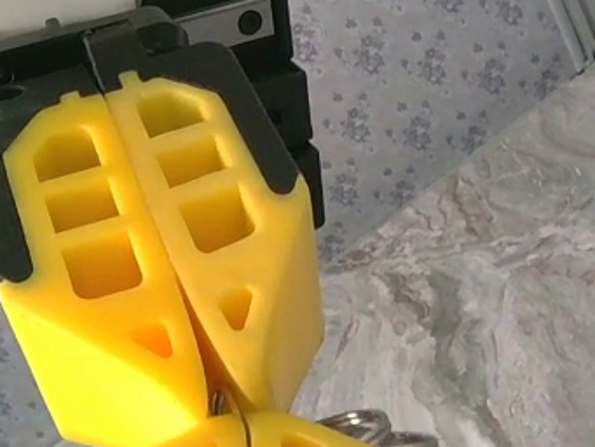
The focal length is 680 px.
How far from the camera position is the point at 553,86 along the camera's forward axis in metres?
0.902

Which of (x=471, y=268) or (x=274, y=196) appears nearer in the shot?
(x=274, y=196)

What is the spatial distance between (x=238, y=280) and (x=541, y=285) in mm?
609

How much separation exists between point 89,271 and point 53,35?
57mm

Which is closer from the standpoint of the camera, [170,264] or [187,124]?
[170,264]

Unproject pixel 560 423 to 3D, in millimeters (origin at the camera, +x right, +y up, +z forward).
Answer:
(207, -157, 563)

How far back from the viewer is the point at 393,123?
0.853m

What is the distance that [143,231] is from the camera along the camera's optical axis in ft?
0.338

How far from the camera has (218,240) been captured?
0.110m

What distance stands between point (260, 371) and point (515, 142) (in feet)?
2.516

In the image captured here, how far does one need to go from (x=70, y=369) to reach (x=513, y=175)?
733 mm

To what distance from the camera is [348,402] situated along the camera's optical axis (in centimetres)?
68.9

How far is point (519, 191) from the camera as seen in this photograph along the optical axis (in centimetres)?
75.5

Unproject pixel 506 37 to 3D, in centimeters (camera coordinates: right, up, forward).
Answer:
(25.5, 22.8, 84.5)

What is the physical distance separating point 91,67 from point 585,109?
0.750 metres

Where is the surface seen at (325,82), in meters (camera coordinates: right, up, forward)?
(0.032, 0.165, 0.797)

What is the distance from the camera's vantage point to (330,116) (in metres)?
0.820

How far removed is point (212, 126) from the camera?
11.5 cm

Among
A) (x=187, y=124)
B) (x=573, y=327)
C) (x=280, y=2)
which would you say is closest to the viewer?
(x=187, y=124)

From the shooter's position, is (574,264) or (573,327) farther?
(574,264)

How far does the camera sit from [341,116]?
0.825 meters

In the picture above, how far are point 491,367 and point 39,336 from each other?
583mm

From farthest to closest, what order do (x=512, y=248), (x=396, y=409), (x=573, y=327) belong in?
(x=512, y=248) > (x=396, y=409) > (x=573, y=327)
